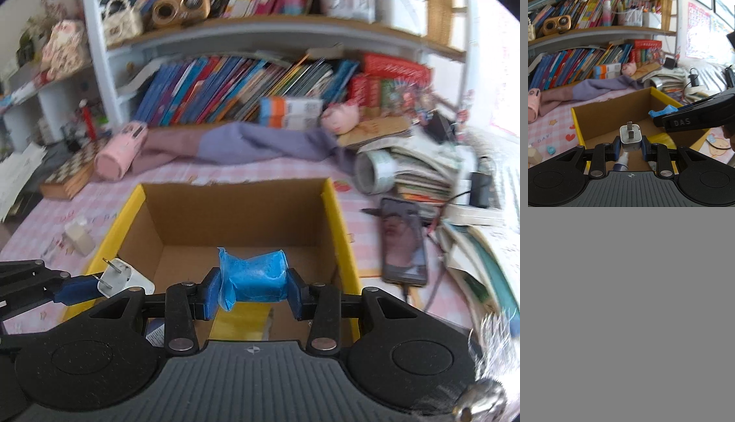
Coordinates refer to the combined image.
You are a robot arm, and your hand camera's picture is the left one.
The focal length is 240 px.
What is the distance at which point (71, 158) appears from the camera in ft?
1.899

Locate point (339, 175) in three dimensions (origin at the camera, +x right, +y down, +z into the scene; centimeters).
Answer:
(18.8, -8.9, 49.0)

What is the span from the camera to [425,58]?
1.731 feet

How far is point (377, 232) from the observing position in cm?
36.1

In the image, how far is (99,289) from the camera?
13.3 centimetres

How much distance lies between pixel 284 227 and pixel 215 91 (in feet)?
1.514

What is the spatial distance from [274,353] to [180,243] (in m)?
0.329

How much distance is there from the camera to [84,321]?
5.5cm

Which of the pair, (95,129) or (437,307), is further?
(95,129)

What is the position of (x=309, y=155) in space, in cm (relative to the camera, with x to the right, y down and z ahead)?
(13.3, -14.3, 53.8)

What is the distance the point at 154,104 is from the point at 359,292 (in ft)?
2.320

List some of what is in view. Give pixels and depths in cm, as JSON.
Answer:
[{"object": "box", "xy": [341, 234], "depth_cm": 21.1}, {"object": "blue wrapped packet", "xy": [252, 274], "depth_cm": 13.2}, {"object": "phone", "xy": [403, 243], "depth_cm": 31.7}]

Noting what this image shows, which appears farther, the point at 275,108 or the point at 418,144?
the point at 275,108

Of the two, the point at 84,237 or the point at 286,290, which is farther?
the point at 84,237

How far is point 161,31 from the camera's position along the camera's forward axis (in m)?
0.416

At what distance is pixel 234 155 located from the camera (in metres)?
0.529

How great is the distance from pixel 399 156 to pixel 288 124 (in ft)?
0.920

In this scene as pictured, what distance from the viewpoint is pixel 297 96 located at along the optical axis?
0.557 m
